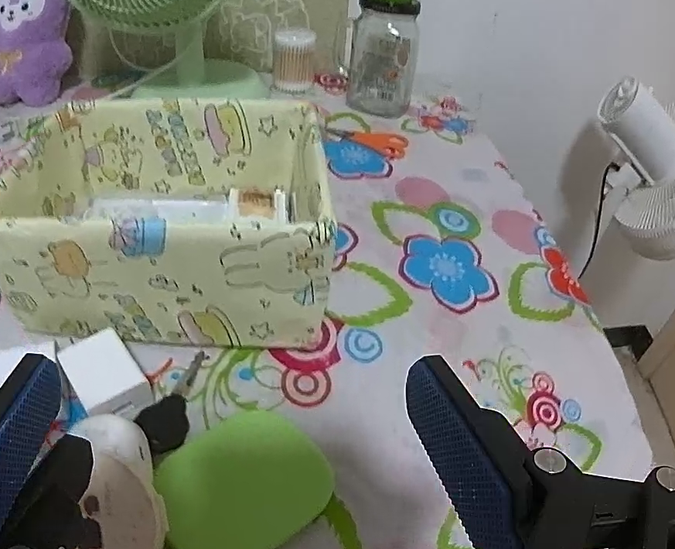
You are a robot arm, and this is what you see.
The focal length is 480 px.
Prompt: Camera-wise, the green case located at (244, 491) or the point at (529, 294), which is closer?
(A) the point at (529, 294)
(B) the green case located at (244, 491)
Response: B

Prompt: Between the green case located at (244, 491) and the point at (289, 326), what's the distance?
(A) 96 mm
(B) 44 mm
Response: A

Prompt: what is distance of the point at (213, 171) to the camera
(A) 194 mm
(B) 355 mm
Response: B

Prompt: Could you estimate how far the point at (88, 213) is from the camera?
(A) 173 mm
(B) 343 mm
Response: B

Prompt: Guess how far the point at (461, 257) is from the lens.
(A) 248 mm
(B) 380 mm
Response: B

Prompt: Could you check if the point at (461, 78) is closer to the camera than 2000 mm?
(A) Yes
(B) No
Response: A

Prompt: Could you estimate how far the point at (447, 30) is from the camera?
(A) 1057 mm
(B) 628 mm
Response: B

